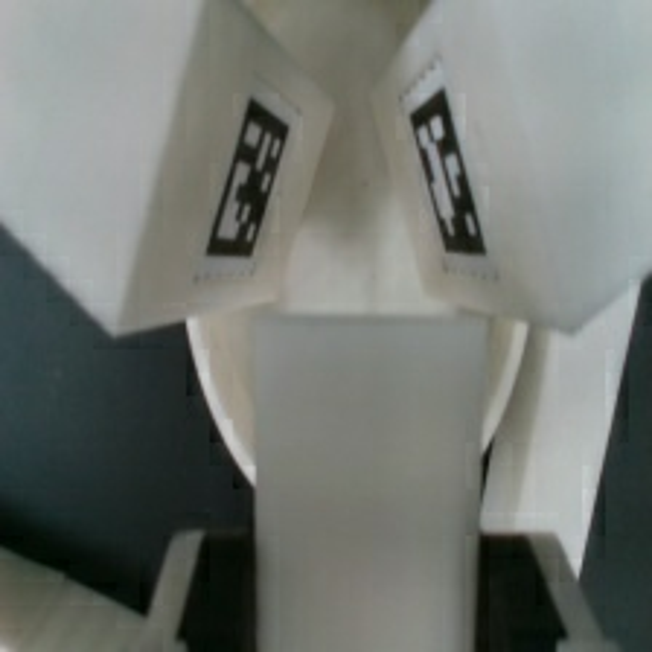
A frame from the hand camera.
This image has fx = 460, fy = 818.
Estimate the distance that separates pixel 196,240 and pixel 496,161. I need it in millimeters. 54 millimetres
How far back from the lens is the plain white leg at 365,408 (millimeters)? 74 millimetres
What's the depth to pixel 438,45 (millimeters)? 89 millimetres
What's the 3D distance the plain white leg at 365,408 to pixel 438,45 (millimeters)? 43 millimetres
Please tell me the depth of pixel 595,112 as seen from the camera. I need it in millimeters. 65 millimetres
Compute the norm of the vector from pixel 484,59 to pixel 510,548. I need it in millimeters. 47 millimetres
How much distance separates the camera from pixel 484,59 (millimeters)? 75 millimetres
